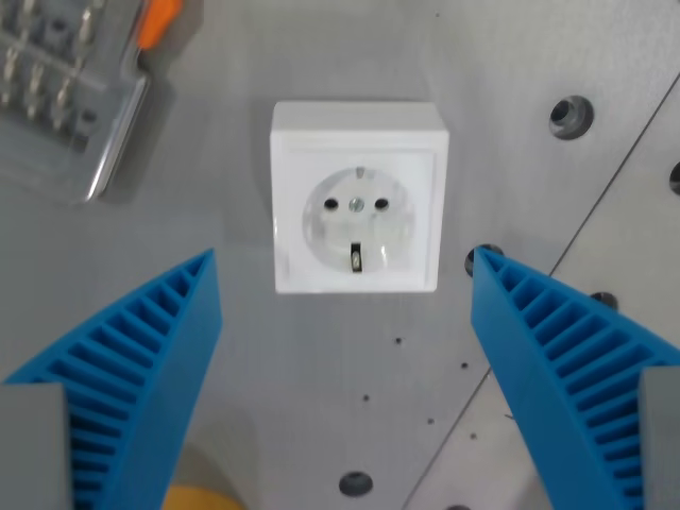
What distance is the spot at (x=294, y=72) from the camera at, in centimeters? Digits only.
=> 25.4
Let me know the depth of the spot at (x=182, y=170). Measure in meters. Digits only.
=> 0.268
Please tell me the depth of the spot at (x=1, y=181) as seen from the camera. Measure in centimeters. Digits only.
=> 26.7
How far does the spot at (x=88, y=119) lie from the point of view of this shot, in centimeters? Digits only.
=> 24.3
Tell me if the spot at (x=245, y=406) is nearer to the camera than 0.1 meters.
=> no
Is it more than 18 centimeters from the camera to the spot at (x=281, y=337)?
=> yes
